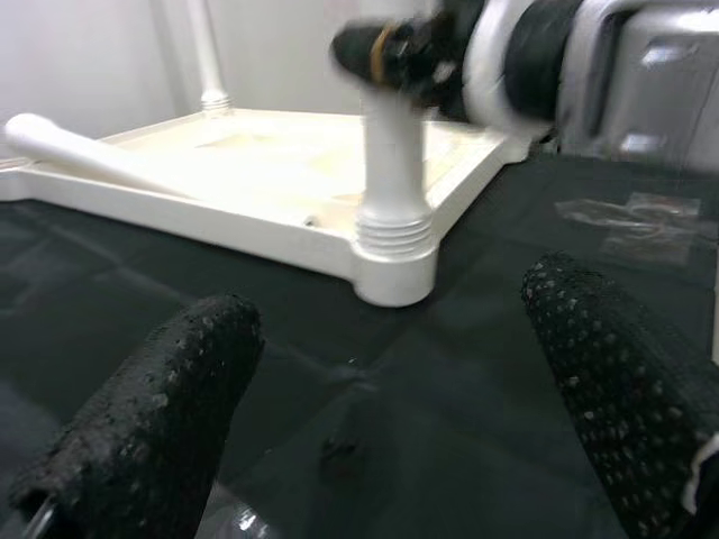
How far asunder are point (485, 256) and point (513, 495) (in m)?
0.219

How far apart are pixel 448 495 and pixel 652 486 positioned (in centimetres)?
14.3

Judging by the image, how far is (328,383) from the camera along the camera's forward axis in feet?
0.829

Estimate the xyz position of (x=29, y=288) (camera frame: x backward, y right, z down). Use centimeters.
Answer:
(-36.3, -26.8, 1.6)

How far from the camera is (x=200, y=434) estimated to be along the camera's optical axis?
0.068 metres

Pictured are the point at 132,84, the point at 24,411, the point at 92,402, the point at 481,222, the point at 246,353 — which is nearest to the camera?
the point at 92,402

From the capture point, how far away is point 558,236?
40.8 cm

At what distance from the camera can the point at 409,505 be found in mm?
184

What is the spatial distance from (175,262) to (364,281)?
7.01 inches

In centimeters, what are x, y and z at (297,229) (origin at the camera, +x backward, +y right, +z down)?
(-34.1, -4.9, -2.9)

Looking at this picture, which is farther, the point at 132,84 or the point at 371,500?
the point at 132,84

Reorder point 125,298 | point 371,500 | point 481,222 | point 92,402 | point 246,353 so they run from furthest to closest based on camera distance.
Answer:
point 481,222 > point 125,298 > point 371,500 > point 246,353 > point 92,402

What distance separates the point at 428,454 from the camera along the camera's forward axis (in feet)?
0.682

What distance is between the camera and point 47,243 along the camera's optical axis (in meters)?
0.436

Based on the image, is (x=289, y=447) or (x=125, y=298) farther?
(x=125, y=298)

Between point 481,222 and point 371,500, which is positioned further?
point 481,222

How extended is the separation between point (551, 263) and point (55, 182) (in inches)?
22.05

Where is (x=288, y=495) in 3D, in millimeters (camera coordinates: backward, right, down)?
(-191, -31, 96)

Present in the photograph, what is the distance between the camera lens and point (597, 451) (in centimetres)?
7.2

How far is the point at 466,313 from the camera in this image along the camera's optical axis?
0.304 metres

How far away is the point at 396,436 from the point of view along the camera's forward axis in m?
0.218

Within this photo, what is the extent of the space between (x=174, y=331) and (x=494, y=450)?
0.177 metres

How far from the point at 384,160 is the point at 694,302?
9.24 inches
